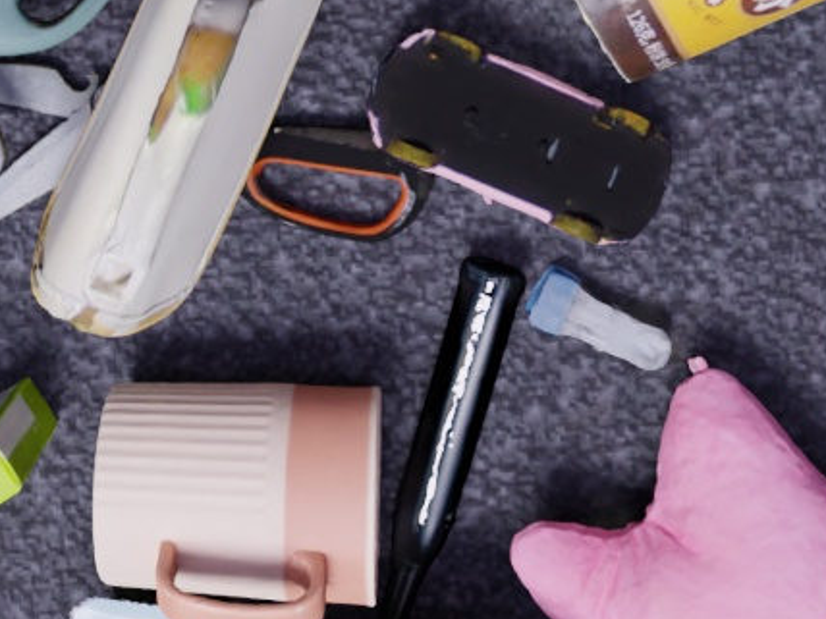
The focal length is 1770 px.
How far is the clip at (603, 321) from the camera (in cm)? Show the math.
Edges: (531, 286), (663, 368)
Actual span ≈ 6.2 cm
Apparent span = √((663 - 531)² + (368 - 286)²) = 155 px
Distance from the camera = focal length · actual span / apparent span = 1770 · 6.2 / 155 = 70.8 cm
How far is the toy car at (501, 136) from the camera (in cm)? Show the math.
Edges: (375, 75), (663, 198)
Actual span ≈ 12.1 cm
Apparent span = √((663 - 375)² + (198 - 75)²) = 313 px
Distance from the camera = focal length · actual span / apparent span = 1770 · 12.1 / 313 = 68.4 cm
